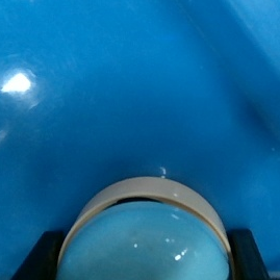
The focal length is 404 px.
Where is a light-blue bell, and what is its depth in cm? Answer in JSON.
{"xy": [145, 265], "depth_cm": 11.7}
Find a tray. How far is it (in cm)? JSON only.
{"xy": [47, 57], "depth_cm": 14.0}
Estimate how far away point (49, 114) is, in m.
0.144
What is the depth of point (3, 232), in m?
0.154
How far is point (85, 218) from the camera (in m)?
0.137
